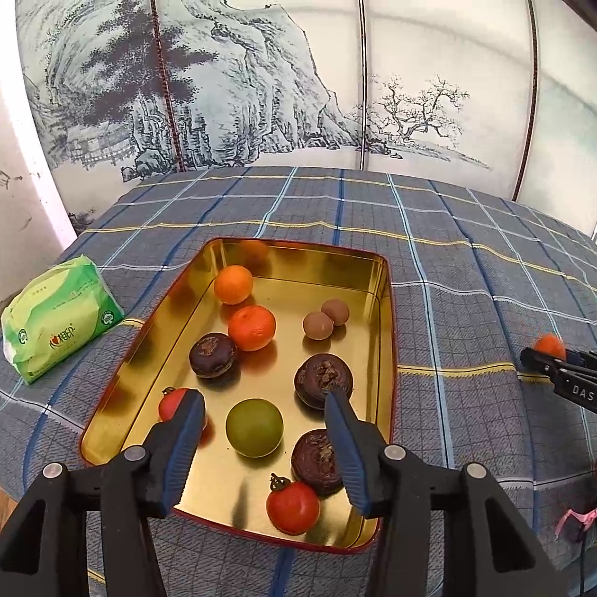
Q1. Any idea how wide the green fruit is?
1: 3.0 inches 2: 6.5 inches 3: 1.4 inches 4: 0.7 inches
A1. 3

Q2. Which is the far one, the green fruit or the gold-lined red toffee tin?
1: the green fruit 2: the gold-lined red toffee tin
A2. 2

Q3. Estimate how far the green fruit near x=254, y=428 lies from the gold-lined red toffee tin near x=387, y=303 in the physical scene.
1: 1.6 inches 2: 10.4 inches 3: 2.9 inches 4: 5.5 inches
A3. 4

